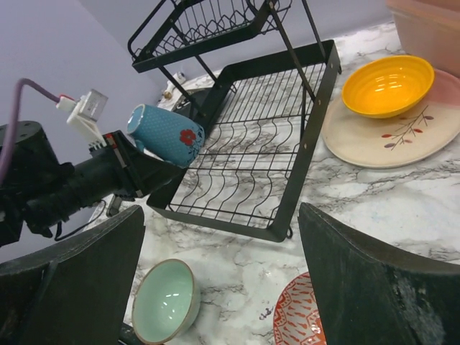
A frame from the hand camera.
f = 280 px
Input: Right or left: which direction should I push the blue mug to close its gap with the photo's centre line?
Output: right
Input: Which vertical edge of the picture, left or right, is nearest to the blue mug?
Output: left
